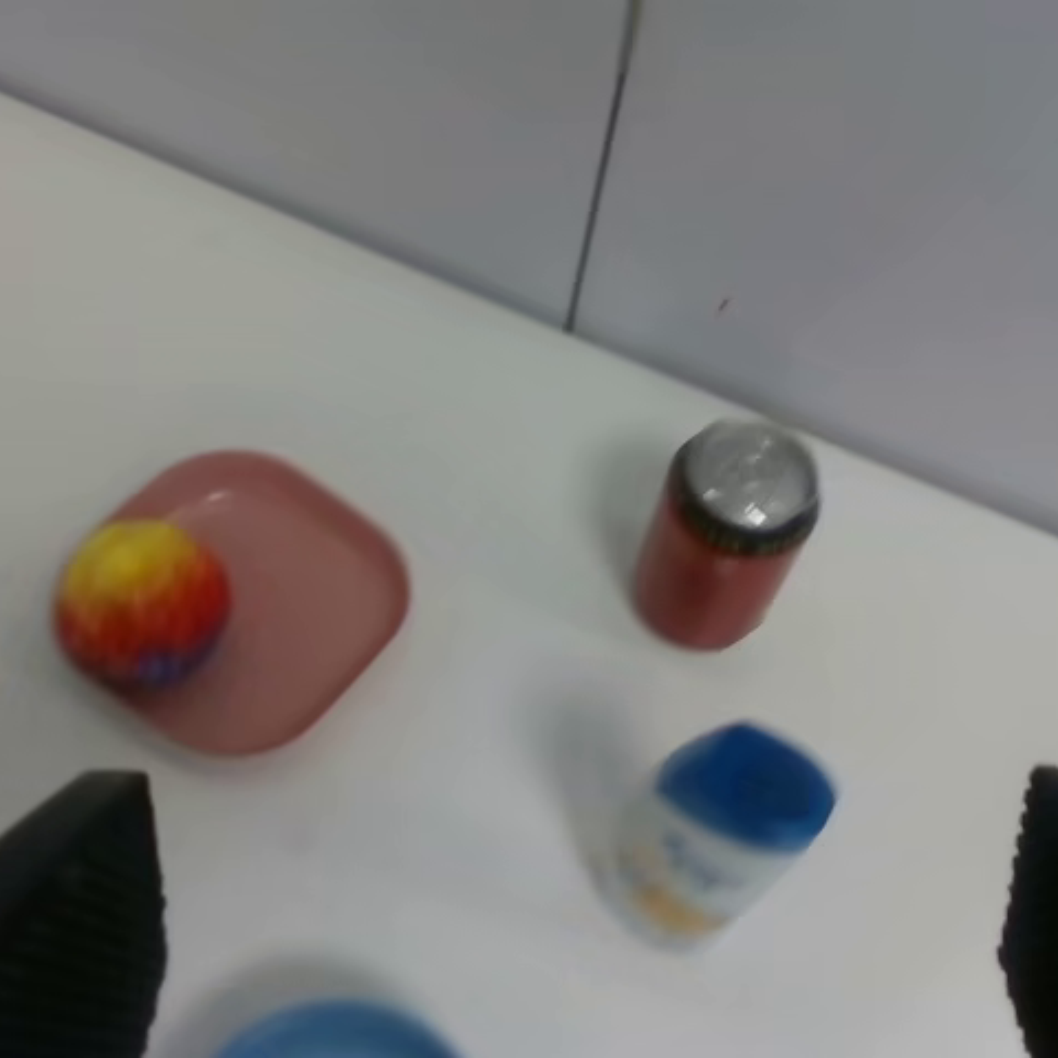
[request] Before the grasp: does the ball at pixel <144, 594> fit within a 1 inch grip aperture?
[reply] No
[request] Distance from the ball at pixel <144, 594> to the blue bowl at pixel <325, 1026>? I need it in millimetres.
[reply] Approx. 176 millimetres
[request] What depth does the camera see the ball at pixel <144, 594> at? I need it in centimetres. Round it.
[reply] Approx. 52 centimetres
